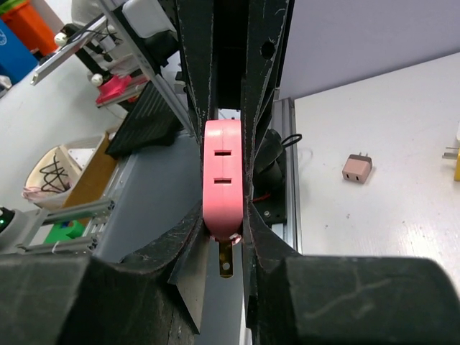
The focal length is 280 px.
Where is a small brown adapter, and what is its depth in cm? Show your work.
Pixel: (358, 165)
Edge pixels: (351, 180), (363, 156)
Span in the image = √((363 − 351)² + (180 − 156)²) = 27 px
True span ≈ 5.1 cm
Distance = focal length × true span ÷ span in the image = 280 × 5.1 ÷ 27 = 52.9 cm
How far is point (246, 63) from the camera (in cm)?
15.5
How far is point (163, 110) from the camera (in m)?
0.998
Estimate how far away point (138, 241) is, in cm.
66.9
